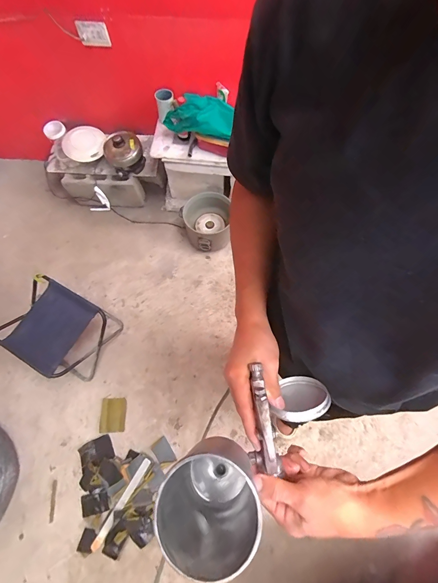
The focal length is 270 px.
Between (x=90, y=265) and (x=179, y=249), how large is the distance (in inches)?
19.42

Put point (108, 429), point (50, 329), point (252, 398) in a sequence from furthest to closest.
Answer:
point (108, 429)
point (50, 329)
point (252, 398)

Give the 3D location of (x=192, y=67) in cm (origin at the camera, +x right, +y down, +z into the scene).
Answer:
(-12.0, -99.8, 120.6)

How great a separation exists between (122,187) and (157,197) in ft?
0.762

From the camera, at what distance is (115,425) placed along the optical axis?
1174 millimetres

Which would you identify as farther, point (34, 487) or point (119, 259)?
point (119, 259)

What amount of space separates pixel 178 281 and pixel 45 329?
628 millimetres

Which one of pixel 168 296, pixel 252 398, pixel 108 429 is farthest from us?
pixel 168 296

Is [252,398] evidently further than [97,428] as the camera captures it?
No

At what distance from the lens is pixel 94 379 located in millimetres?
1242

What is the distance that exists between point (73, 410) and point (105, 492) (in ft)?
1.173

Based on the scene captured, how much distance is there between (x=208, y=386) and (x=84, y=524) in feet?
2.274

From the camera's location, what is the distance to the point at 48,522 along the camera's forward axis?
3.448 feet

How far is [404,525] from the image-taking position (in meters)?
0.257

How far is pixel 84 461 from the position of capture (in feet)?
3.696

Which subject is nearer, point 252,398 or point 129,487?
point 252,398

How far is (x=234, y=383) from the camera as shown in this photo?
33.2cm

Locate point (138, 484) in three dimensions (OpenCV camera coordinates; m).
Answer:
(-0.322, 0.771, 1.081)

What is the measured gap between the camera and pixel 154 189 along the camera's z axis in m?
1.586

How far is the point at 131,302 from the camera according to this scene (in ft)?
4.563

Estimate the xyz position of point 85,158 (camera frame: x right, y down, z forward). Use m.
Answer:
(-0.683, -0.680, 1.384)

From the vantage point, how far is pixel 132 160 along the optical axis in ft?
4.459

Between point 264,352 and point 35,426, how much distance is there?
51.66 inches
